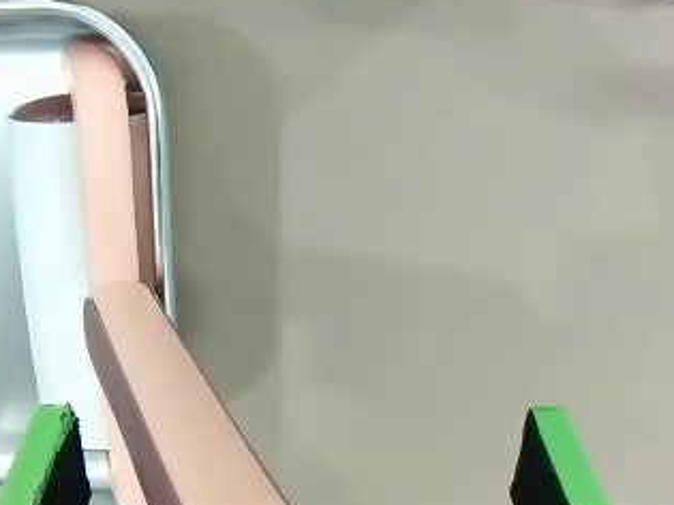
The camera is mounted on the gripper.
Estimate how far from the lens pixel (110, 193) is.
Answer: 18.4 cm
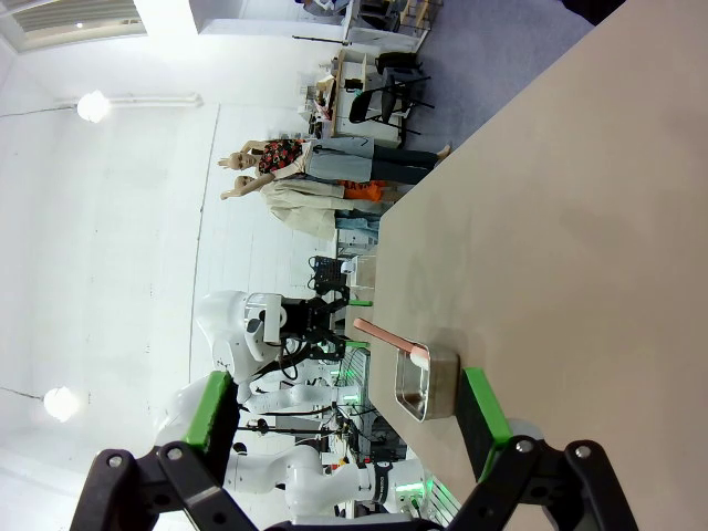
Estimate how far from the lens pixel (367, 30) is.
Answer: 345.1 cm
